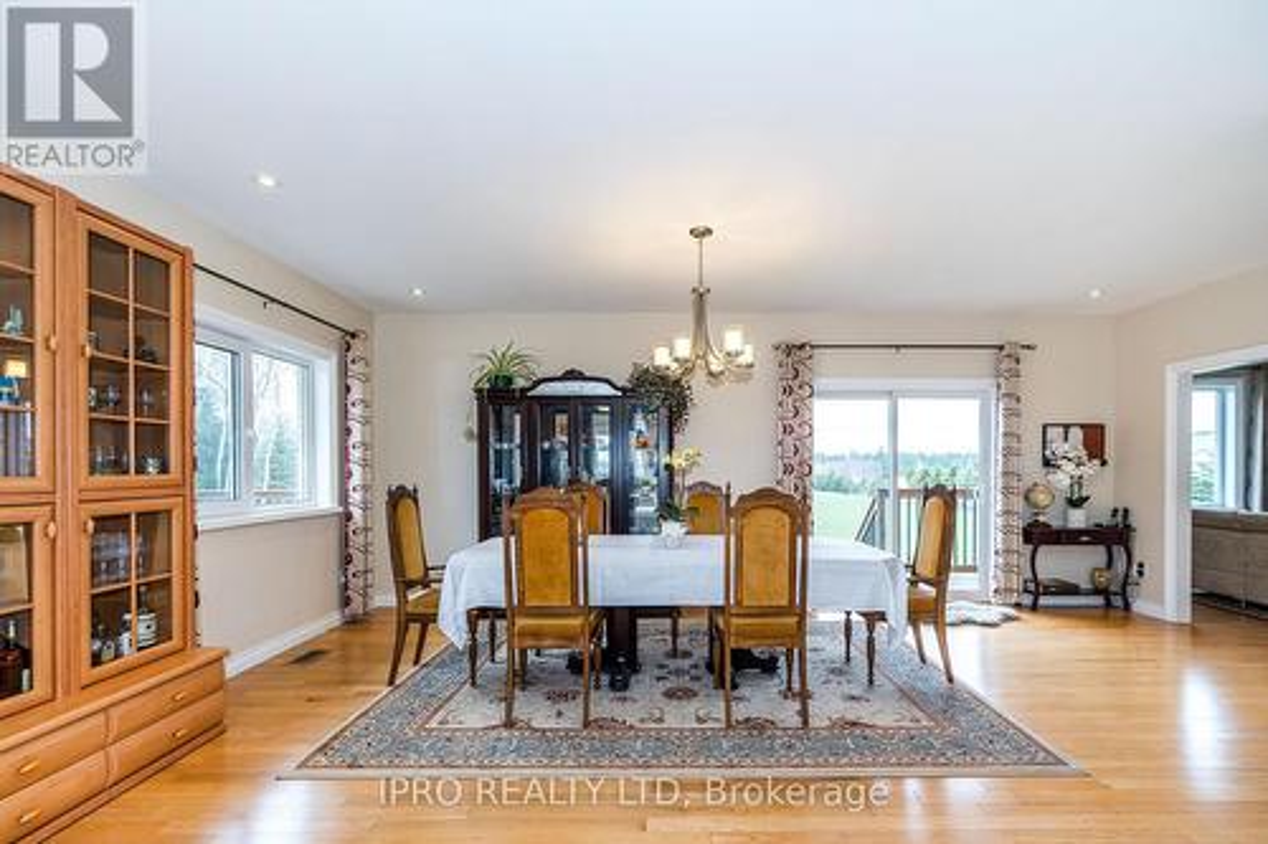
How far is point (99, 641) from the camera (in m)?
2.615
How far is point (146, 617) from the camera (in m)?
2.852
